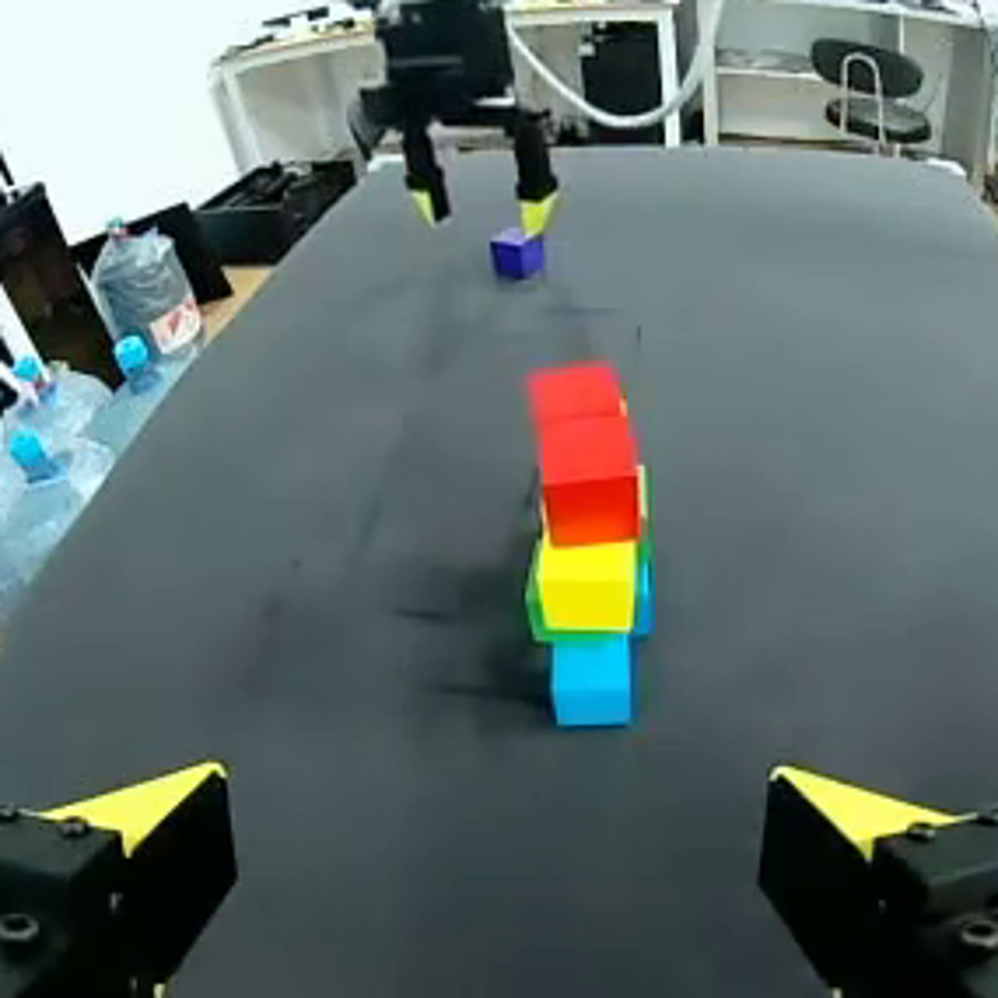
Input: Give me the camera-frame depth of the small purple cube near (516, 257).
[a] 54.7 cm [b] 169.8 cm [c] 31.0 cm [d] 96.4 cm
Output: [a] 54.7 cm
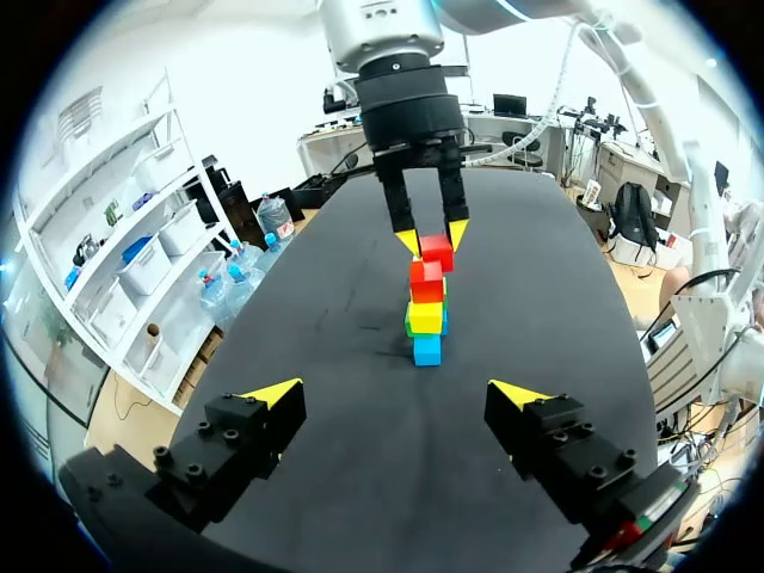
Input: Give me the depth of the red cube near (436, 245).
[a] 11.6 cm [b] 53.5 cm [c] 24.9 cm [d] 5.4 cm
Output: [c] 24.9 cm
